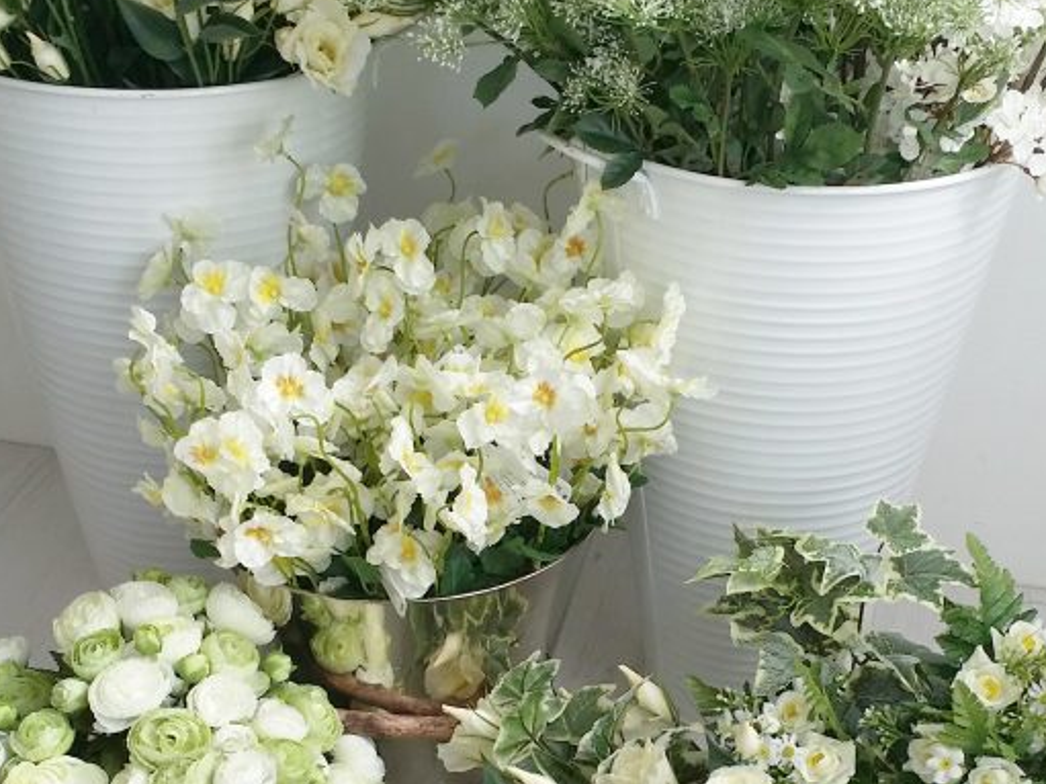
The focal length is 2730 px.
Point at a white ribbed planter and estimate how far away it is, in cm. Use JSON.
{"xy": [795, 363], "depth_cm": 165.4}
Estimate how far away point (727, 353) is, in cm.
165.6
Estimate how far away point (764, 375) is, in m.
1.662
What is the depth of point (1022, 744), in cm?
153.4
